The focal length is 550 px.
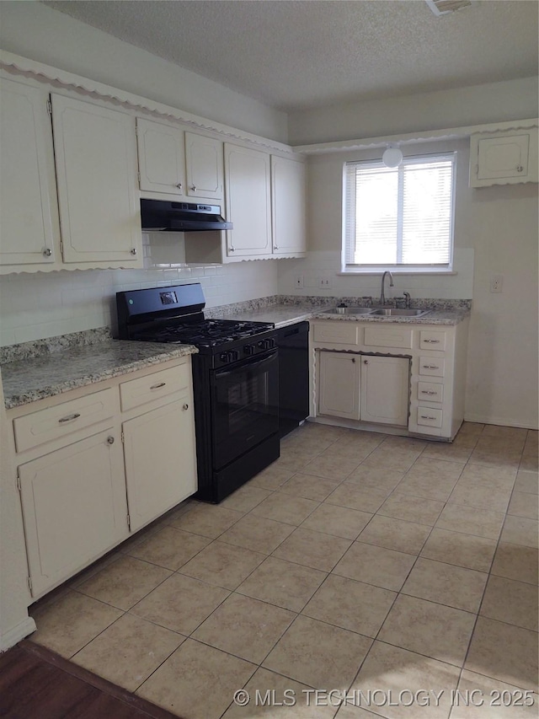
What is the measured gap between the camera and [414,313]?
436 centimetres

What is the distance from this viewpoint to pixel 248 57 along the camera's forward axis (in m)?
3.39

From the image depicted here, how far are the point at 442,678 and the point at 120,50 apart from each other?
11.2ft

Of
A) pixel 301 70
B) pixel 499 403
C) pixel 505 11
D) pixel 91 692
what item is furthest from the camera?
pixel 499 403

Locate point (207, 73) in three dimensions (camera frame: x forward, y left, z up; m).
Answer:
(3.69, 0.42, 1.92)

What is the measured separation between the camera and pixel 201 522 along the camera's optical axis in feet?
9.86

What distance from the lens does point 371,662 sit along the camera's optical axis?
6.51ft

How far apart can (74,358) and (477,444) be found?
292cm

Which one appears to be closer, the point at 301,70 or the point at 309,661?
the point at 309,661

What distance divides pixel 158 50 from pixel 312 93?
1.36m

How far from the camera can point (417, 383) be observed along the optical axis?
4066 millimetres

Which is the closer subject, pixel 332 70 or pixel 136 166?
pixel 136 166

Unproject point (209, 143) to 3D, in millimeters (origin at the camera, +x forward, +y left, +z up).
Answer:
(3500, 385, 1377)

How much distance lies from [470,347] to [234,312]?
6.32ft

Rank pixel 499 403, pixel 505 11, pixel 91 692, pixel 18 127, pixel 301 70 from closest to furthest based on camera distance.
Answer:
pixel 91 692 < pixel 18 127 < pixel 505 11 < pixel 301 70 < pixel 499 403

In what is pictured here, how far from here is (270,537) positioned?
9.32ft

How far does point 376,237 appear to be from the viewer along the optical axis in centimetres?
473

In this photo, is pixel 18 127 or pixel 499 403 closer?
pixel 18 127

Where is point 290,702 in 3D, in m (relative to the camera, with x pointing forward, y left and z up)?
(1.82, -0.07, -1.14)

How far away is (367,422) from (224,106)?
2.63 m

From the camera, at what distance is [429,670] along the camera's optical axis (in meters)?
1.94

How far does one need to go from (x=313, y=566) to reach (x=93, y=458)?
1.14 metres

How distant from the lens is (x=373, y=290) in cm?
471
